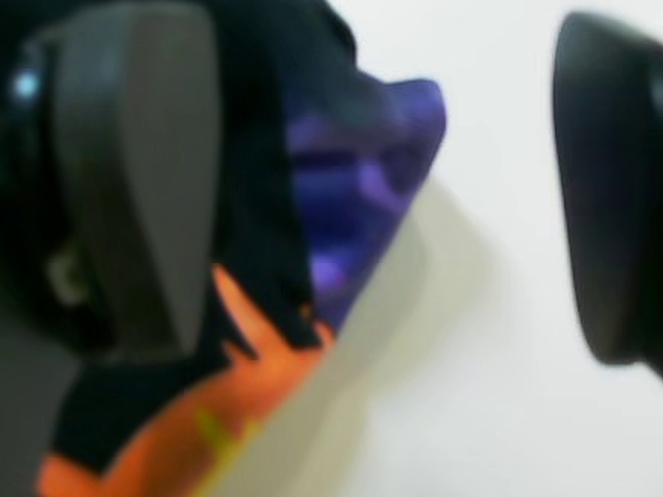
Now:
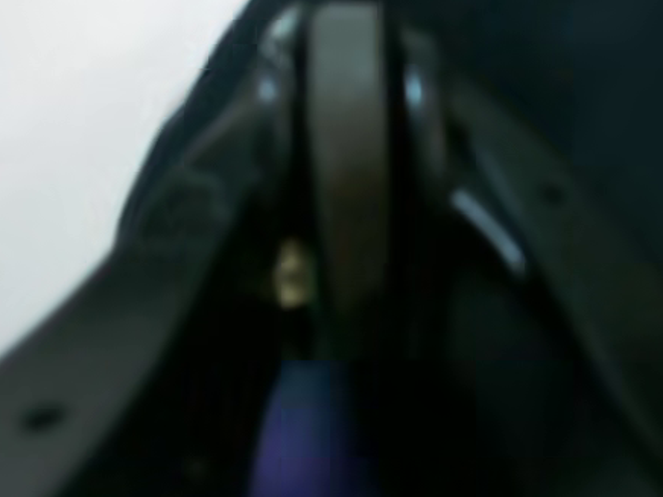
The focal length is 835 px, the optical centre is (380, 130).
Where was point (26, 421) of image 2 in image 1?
on the gripper
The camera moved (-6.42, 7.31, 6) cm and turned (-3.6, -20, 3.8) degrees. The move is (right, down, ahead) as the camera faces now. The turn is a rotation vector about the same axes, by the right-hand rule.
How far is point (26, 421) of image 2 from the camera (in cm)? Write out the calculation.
Same point in image 1: it moves with the camera, so can't triangulate
Estimated depth ≈ 5.6 cm
